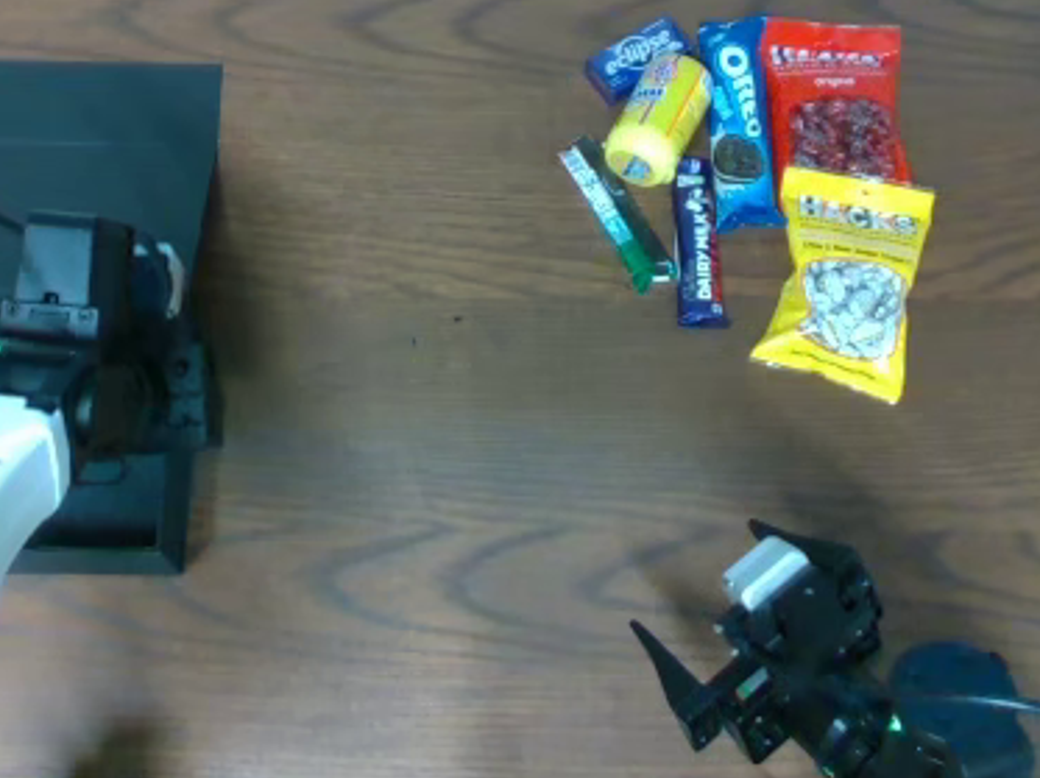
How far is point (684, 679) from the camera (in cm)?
71.4
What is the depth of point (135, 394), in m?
0.722
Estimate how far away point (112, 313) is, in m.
0.684
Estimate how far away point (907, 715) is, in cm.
58.9
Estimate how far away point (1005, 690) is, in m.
0.591
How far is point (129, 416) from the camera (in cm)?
71.7
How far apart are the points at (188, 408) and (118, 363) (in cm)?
6.0
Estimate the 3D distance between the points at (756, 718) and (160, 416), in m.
0.382
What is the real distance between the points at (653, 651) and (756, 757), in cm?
8.1
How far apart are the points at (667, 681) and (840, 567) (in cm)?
11.7
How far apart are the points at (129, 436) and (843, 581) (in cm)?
41.6
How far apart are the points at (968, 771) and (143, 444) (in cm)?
47.9
